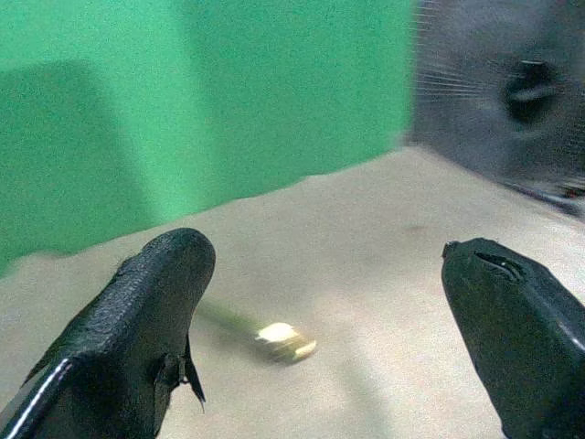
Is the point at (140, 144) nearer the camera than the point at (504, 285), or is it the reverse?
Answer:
The point at (504, 285), it seems.
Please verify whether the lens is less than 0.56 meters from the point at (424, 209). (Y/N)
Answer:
Y
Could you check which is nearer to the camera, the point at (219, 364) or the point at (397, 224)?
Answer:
I'd say the point at (219, 364).
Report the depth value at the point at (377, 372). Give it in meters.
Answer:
0.227 meters or so.
